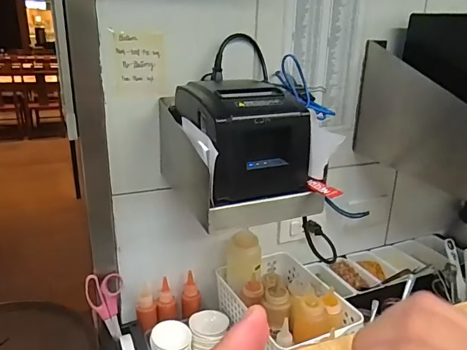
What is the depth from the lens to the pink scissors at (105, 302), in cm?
73.2
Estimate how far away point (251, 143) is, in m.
0.519
